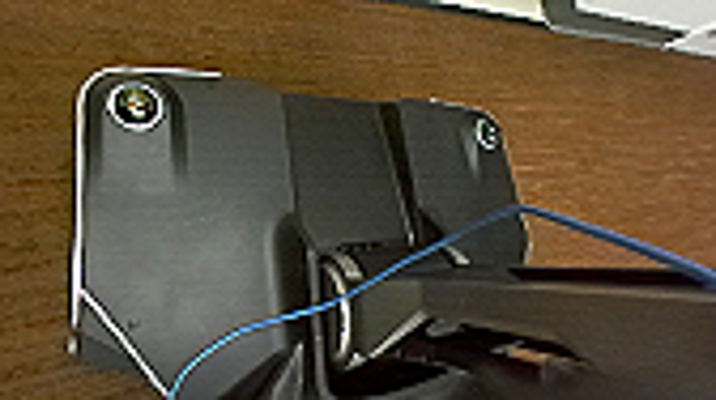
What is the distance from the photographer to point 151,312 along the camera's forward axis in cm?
39.1

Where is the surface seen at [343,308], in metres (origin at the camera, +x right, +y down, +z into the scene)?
(-0.014, 0.109, 0.388)

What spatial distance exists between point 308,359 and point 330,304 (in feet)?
0.283

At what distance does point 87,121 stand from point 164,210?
0.391 ft

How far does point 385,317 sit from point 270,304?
14.7cm

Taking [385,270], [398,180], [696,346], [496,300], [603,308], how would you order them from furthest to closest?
[398,180], [385,270], [496,300], [603,308], [696,346]

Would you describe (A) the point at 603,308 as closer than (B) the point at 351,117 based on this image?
Yes

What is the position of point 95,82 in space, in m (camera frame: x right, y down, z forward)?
(-0.280, -0.125, 0.414)

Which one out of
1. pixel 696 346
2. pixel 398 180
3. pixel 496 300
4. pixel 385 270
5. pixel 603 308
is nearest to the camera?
pixel 696 346

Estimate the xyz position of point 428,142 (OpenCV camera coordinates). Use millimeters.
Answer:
(114, -92, 622)

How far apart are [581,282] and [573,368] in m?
0.052

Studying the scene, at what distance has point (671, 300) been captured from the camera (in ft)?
0.555

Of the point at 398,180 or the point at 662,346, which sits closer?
the point at 662,346

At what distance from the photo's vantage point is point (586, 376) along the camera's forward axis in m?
0.194

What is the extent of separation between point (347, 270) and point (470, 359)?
5.83 inches

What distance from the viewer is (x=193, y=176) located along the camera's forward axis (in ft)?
1.451

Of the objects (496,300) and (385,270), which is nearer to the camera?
(496,300)

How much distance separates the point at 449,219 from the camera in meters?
0.600

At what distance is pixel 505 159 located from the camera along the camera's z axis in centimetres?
69.9

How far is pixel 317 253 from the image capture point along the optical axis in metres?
0.436

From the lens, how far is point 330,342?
15.79 inches

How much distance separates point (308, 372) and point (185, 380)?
0.408 ft

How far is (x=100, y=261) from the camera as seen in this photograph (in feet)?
1.255
